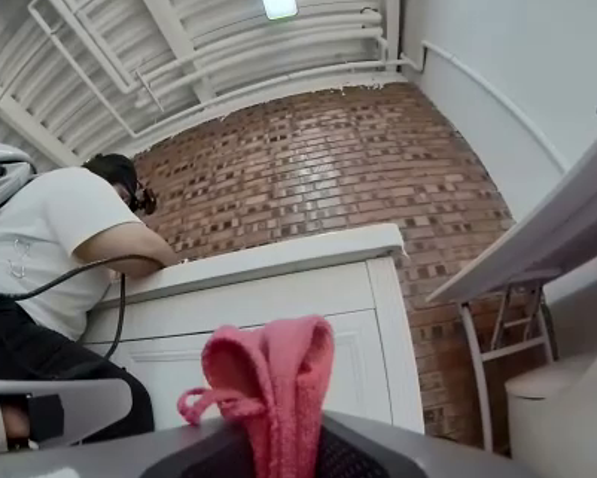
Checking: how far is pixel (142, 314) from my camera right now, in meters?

around 0.456 m

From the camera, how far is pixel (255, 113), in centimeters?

around 179.7 cm

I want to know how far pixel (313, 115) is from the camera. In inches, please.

around 64.0 in

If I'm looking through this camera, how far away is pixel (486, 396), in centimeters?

around 48.9 cm

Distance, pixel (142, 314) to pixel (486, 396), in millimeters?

around 1055 mm

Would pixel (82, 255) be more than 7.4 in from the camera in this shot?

yes

